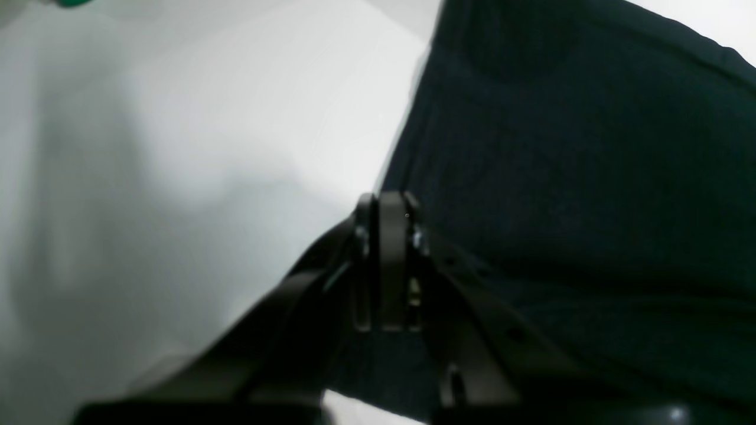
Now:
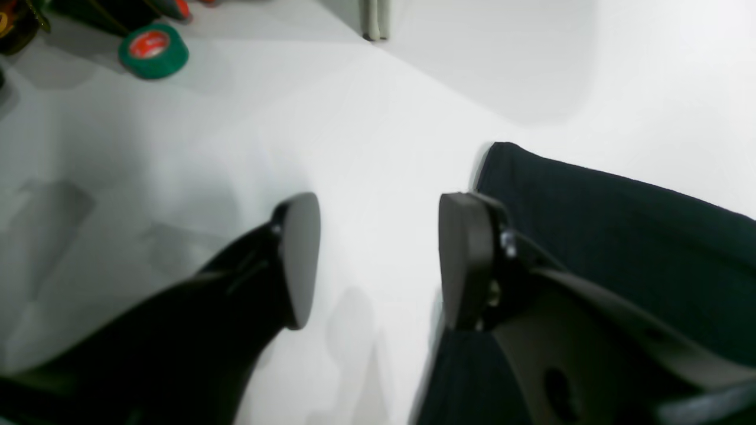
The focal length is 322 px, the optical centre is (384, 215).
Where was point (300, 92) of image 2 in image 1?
[246, 29]
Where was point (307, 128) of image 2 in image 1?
[251, 72]
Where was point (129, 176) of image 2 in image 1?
[31, 115]
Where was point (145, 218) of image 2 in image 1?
[46, 166]
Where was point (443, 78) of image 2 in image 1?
[414, 26]
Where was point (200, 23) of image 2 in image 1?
out of view
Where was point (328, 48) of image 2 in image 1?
out of view
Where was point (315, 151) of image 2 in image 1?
[258, 99]
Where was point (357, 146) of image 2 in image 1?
[307, 96]
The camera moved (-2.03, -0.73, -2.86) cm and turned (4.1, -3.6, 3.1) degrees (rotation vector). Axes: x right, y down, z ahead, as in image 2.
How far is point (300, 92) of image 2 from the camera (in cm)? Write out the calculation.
Match in image 1: (246, 29)
Lens distortion: small
Without the rotation = (246, 29) rotated by (-4.1, 3.6, -3.1) degrees = (265, 69)
Parallax in x = 265 - 300 = -35 px
Pixels from centre = 265 - 384 = -119 px
Depth = (focal length · move right - pixels from centre · move ahead) / parallax = (322 · (-2.03) - (-119) · (-2.86)) / (-35) = (-653.66 - 340.34) / (-35) = -994 / (-35) = 28.4 cm
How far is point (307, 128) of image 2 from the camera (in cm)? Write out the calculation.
Match in image 1: (251, 72)
Lens distortion: small
Without the rotation = (251, 72) rotated by (-4.1, 3.6, -3.1) degrees = (271, 108)
Parallax in x = 271 - 307 = -36 px
Pixels from centre = 271 - 384 = -113 px
Depth = (focal length · move right - pixels from centre · move ahead) / parallax = (322 · (-2.03) - (-113) · (-2.86)) / (-36) = (-653.66 - 323.18) / (-36) = -976.84 / (-36) = 27.1 cm
